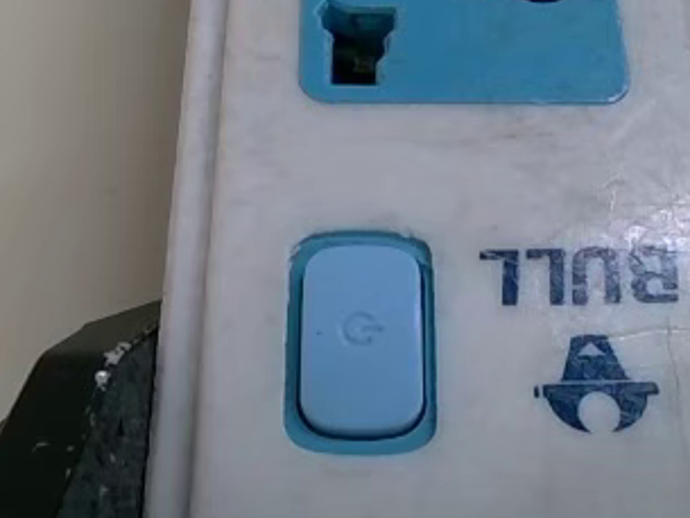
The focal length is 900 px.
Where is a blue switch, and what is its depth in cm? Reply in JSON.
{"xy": [363, 290], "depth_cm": 8.0}
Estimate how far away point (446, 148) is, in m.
0.086
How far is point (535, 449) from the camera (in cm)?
7.5
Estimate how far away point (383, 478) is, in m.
0.074
